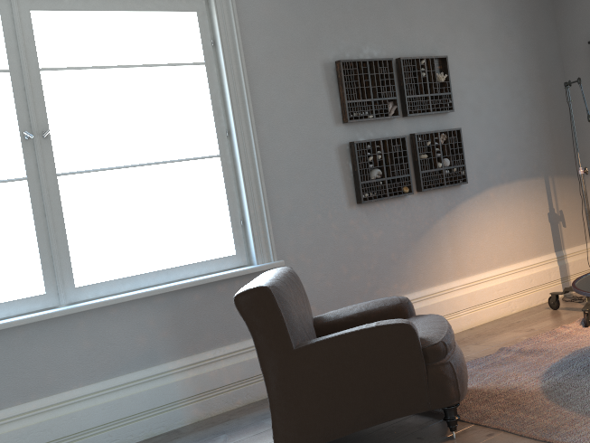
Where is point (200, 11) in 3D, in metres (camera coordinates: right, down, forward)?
(-0.57, -1.26, 4.80)

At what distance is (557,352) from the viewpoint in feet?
14.7

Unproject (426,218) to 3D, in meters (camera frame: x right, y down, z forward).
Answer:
(0.93, -0.02, 5.65)

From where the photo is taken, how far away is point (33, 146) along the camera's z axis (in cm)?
421

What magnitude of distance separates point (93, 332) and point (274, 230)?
1245 mm

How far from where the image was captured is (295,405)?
3.48m

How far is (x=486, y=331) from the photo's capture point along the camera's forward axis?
556 centimetres

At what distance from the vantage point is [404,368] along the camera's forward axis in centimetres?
341

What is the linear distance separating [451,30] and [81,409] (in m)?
3.70

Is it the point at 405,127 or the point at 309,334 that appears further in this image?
the point at 405,127

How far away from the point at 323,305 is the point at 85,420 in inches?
63.8

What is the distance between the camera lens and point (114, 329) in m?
4.36

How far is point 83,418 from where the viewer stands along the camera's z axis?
4194 millimetres

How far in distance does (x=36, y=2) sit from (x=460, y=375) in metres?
2.87

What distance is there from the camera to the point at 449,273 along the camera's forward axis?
574 cm

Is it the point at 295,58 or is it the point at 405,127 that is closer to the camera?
the point at 295,58

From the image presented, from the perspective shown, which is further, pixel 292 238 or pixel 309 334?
pixel 292 238

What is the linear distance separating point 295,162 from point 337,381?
1.93 m

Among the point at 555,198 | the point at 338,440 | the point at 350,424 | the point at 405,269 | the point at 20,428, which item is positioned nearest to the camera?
the point at 350,424

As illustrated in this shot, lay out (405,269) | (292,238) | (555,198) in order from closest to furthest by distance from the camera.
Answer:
(292,238), (405,269), (555,198)

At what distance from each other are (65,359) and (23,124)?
122 cm

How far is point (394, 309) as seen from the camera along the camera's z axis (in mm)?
4047

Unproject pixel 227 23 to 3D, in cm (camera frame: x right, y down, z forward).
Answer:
(-41, -120, 483)
